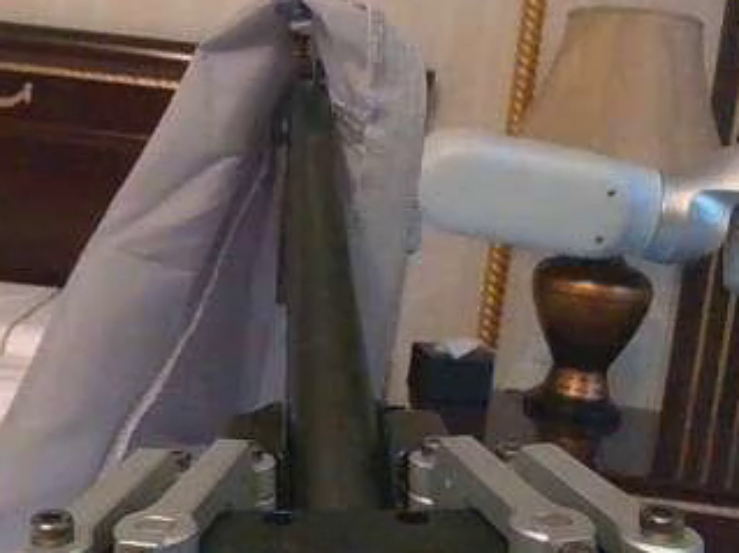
Q: Can you tell how far the spot at (28, 33) is from the camera?
(a) 3.53 meters
(b) 0.45 meters
(c) 1.78 meters
(d) 0.90 meters
A: (c)
Q: Need depth of the spot at (591, 297) from the camera.
(a) 3.54 meters
(b) 1.64 meters
(c) 16.56 meters
(d) 7.66 meters
A: (b)
Q: Can you tell how far the spot at (712, 12) is from the camera?
(a) 1.89 meters
(b) 0.97 meters
A: (a)
Q: Tell me the distance from the viewpoint to the spot at (15, 371).
(a) 1.19 meters
(b) 0.54 meters
A: (a)
